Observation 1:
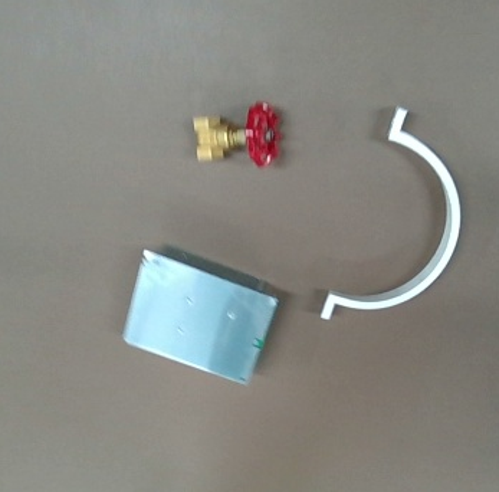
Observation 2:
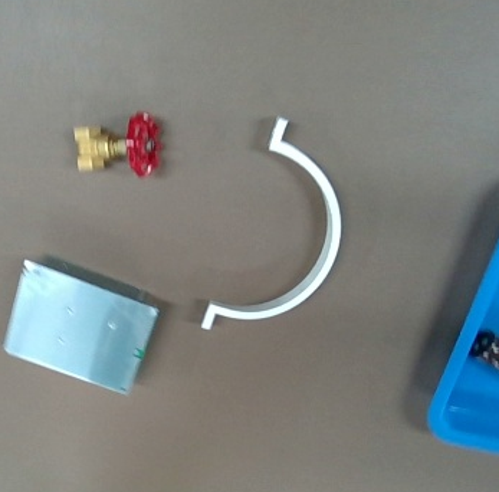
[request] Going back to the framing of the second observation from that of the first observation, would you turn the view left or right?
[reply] right
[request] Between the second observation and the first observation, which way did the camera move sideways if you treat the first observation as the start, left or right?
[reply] right
